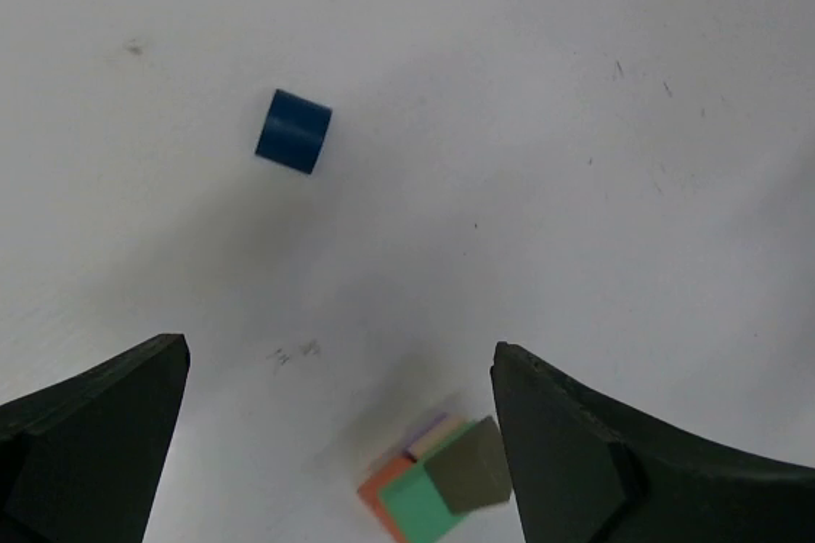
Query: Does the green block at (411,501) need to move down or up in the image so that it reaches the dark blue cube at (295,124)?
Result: Up
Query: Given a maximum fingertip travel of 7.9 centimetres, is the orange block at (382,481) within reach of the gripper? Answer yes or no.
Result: No
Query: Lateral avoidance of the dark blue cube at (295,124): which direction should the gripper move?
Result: Right
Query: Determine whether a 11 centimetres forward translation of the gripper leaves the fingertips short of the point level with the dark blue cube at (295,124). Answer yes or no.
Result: Yes
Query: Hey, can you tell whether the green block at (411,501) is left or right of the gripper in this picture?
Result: Right
